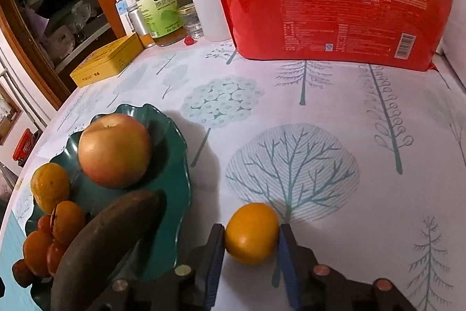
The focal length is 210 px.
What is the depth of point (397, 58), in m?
0.19
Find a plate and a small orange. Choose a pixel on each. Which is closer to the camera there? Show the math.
Plate: at (177, 172), depth ≈ 14.8 cm
Small orange: at (251, 233), depth ≈ 10.9 cm
Depths: 10.9 < 14.8
Closer to the camera: small orange
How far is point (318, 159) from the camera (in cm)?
15.8
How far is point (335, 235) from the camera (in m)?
0.13
